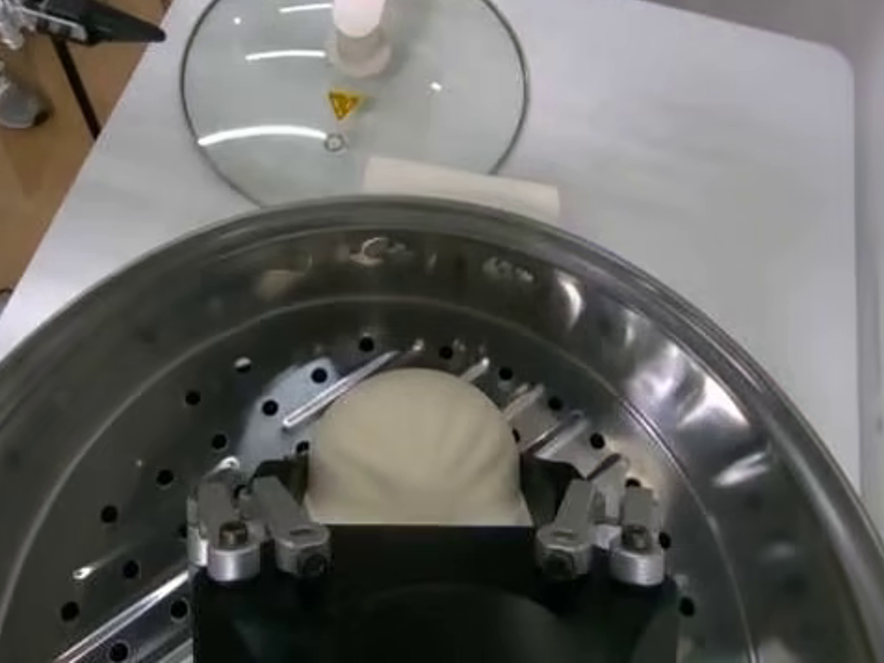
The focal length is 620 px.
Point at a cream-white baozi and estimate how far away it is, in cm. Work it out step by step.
Pixel: (416, 444)
Edges: (311, 446), (517, 446)
Size in the image = 517 - 311 = 206 px
True size ~ 7.8 cm
Distance from the camera = focal length * true size / size in the image = 620 * 7.8 / 206 = 23.5 cm
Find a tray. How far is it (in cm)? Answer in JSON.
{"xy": [158, 517], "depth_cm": 23.9}
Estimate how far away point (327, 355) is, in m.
0.266
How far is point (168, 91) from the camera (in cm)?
49.6
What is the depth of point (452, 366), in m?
0.267
